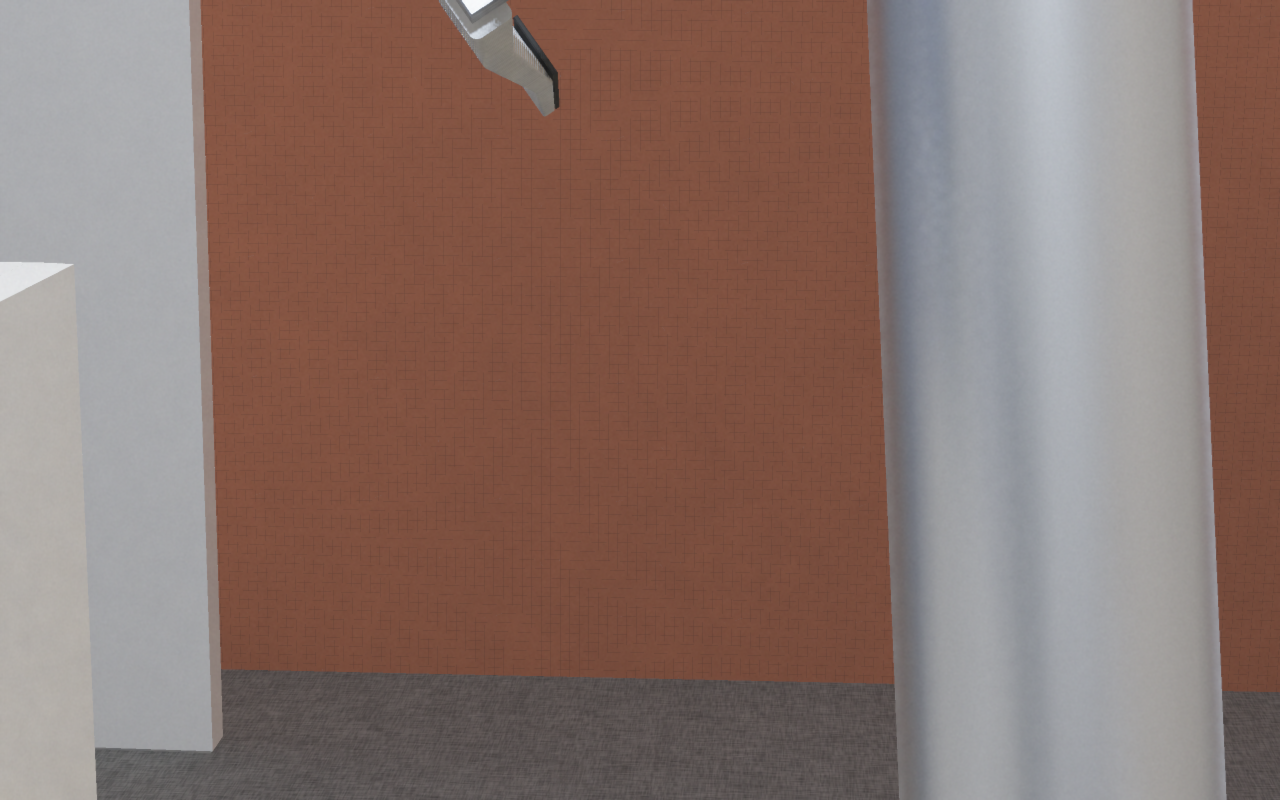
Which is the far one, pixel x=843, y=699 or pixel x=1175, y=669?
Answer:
Pixel x=843, y=699.
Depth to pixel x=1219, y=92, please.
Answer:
~2.99 m.
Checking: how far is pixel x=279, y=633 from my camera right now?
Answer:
~3.19 m.
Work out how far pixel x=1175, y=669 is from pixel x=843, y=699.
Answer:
~2.77 m.
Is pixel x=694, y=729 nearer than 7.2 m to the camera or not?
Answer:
Yes.
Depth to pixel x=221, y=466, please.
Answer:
~3.14 m.
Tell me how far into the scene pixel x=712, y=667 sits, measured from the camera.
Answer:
~3.17 m.
